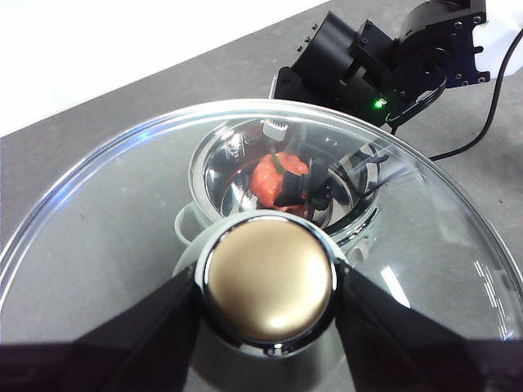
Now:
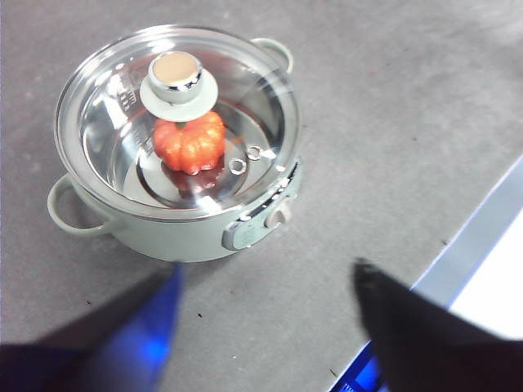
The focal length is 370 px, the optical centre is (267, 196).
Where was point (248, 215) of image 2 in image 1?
hidden
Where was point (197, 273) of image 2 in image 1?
hidden
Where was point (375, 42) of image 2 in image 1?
[458, 117]
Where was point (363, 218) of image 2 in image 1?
[440, 273]
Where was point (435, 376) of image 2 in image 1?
on the gripper
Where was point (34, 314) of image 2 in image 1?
hidden
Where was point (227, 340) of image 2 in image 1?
hidden
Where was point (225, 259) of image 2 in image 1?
hidden
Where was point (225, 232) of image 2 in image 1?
hidden
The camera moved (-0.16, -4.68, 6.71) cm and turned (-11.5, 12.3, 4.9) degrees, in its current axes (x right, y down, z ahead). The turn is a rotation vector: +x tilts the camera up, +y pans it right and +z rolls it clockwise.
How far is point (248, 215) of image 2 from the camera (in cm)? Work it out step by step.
In image 1: hidden, so can't triangulate
Depth by eye ≈ 35.3 cm
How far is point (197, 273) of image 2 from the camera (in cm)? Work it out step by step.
In image 1: hidden, so can't triangulate
Depth by eye ≈ 44.1 cm
